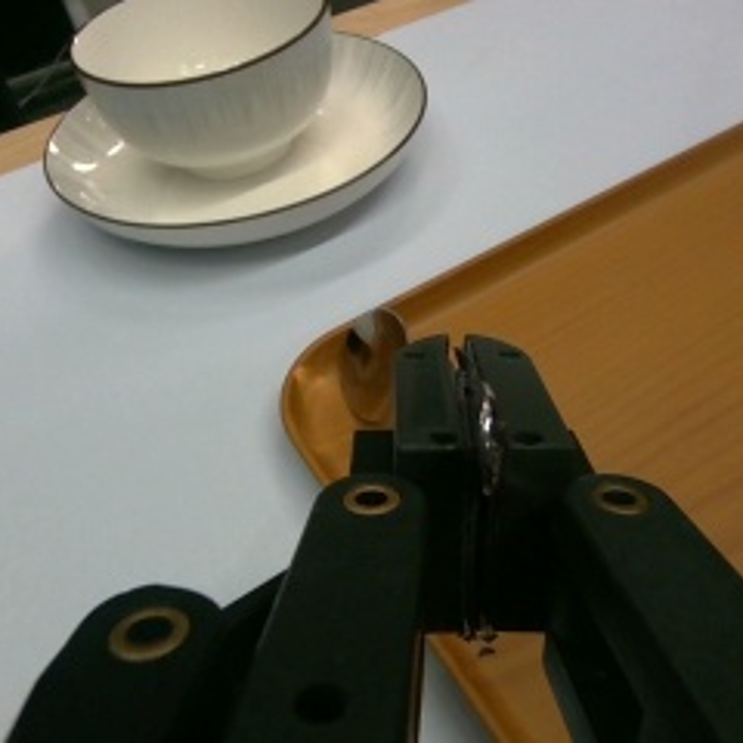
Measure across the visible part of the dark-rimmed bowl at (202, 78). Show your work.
Real size ≈ 9.7 cm
Opposite edges: (88, 86), (326, 86)
Size in the image = 326 − 88 = 238 px
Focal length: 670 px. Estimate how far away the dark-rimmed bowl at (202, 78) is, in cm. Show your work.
Depth = focal length × real size / size in the image = 670 × 9.7 / 238 = 27.3 cm
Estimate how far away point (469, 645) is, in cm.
17.6
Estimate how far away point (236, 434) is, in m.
0.231
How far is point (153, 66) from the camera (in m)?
0.324
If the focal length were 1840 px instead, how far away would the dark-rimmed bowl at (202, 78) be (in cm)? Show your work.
Depth = focal length × real size / size in the image = 1840 × 9.7 / 238 = 75.0 cm
